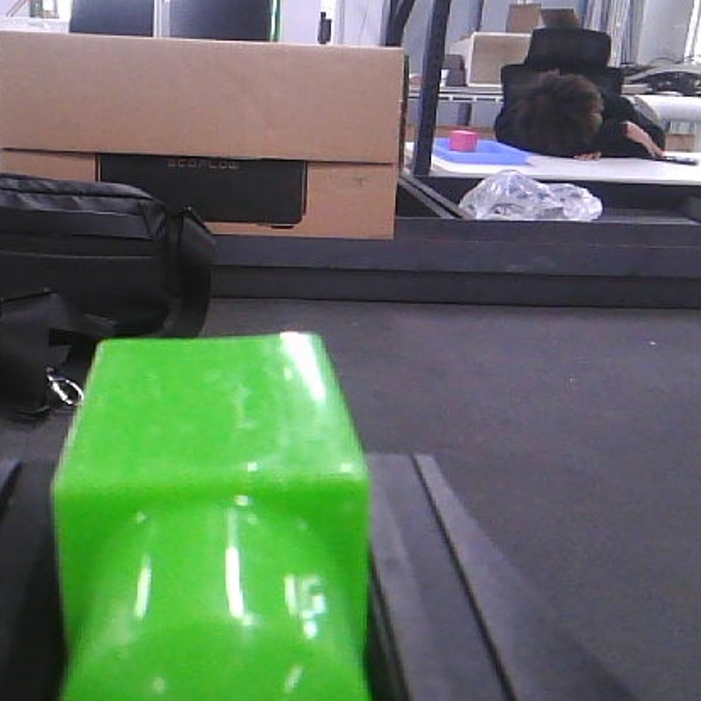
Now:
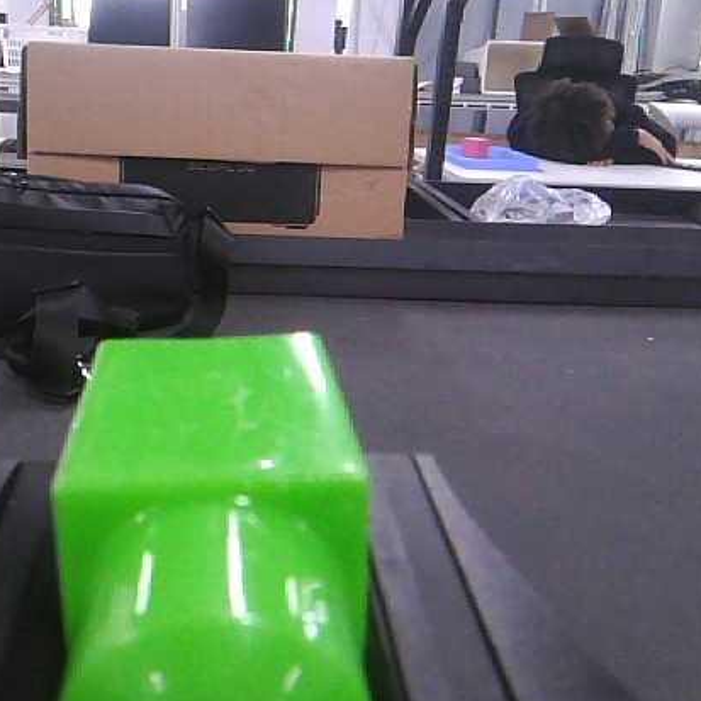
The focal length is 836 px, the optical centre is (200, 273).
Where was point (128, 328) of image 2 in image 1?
[102, 337]
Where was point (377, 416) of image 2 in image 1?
[368, 431]
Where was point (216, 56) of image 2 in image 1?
[197, 47]
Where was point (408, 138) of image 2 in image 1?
[398, 132]
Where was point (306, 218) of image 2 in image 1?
[292, 217]
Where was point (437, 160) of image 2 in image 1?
[424, 154]
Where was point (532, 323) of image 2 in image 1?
[527, 326]
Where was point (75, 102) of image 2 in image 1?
[47, 96]
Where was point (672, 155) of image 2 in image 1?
[660, 148]
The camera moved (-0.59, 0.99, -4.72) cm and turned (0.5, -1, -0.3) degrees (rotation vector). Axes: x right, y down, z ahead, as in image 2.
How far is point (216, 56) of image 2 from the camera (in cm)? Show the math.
In image 1: (197, 47)
Lens distortion: small
Corrected for the turn = (197, 47) rotated by (-0.5, 1, 0.3) degrees = (213, 55)
Parallax in x = 213 - 216 = -3 px, too small to triangulate
Estimated depth ≈ 94.6 cm
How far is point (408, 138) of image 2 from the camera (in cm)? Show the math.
In image 1: (398, 132)
Lens distortion: small
Corrected for the turn = (398, 132) rotated by (-0.5, 1, 0.3) degrees = (414, 140)
Parallax in x = 414 - 408 = 6 px, too small to triangulate
Estimated depth ≈ 97.5 cm
